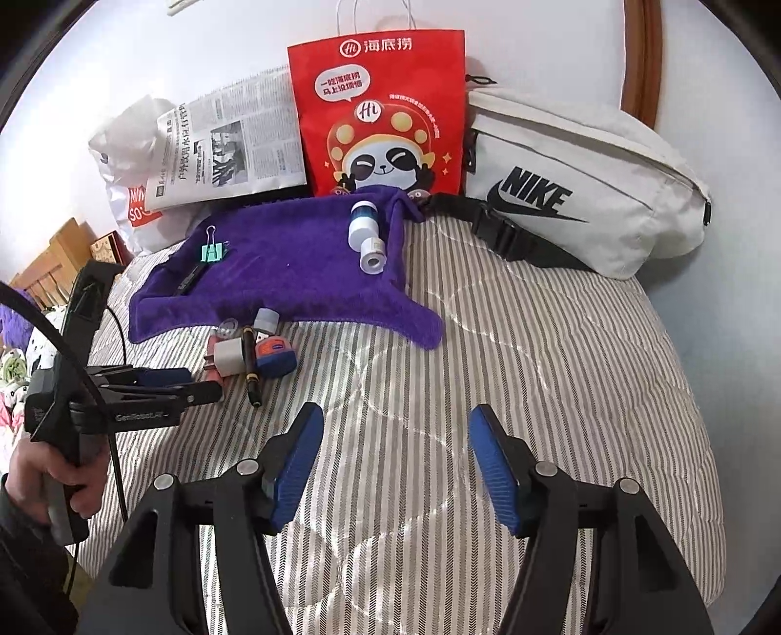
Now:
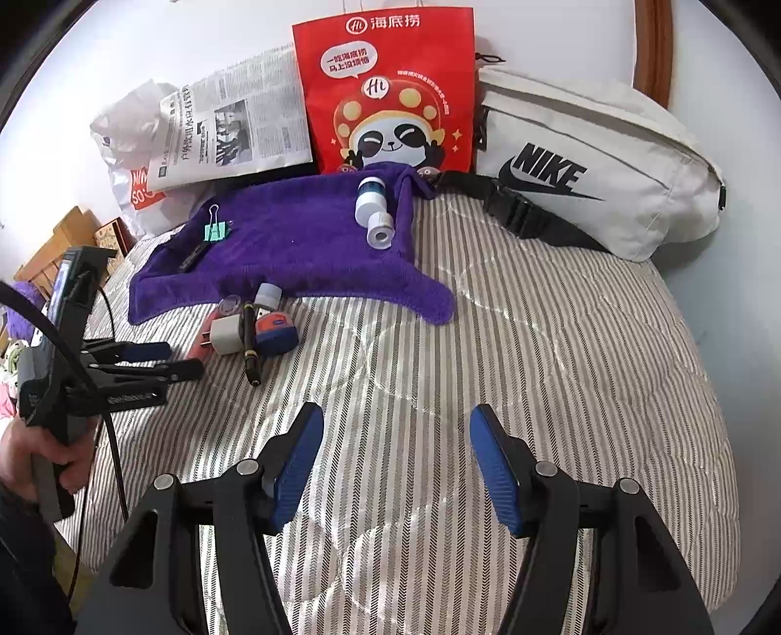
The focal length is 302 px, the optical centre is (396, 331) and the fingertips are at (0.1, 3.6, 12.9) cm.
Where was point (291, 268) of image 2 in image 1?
[287, 292]
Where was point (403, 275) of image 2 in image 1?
[395, 301]
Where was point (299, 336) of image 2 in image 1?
[297, 360]
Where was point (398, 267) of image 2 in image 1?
[390, 293]
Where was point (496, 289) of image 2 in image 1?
[483, 313]
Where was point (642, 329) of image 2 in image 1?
[624, 346]
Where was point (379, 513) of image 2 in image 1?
[374, 524]
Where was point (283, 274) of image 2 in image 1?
[280, 298]
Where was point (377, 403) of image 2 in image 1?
[371, 423]
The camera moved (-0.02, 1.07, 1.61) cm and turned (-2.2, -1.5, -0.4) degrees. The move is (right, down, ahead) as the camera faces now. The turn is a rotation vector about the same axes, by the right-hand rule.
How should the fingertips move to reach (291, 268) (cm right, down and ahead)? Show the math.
Match in image 1: (287, 292)
Lens distortion: too large to triangulate
Depth by eye ~ 25.0 cm
Right of the camera ~ -9.3 cm
Down from the camera ~ -5.6 cm
Offset = (right, down, depth) - fingertips = (-9.3, -5.6, 25.0) - (0.1, 3.6, 12.9) = (-9.4, -9.2, 12.1) cm
Would the fingertips close on that exact spot? no
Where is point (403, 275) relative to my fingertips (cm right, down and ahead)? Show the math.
Match in image 1: (395, 301)
Lens distortion: too large to triangulate
Depth by eye ~ 23.4 cm
Right of the camera = (x - centre x) * depth / focal length = (403 - 396) * 23.4 / 302 = 0.5 cm
Down from the camera = (y - centre y) * depth / focal length = (275 - 331) * 23.4 / 302 = -4.3 cm
Offset = (right, down, depth) - fingertips = (0.5, -4.3, 23.4) - (0.1, 3.6, 12.9) = (0.4, -7.9, 10.5) cm
Would the fingertips close on that exact spot? no
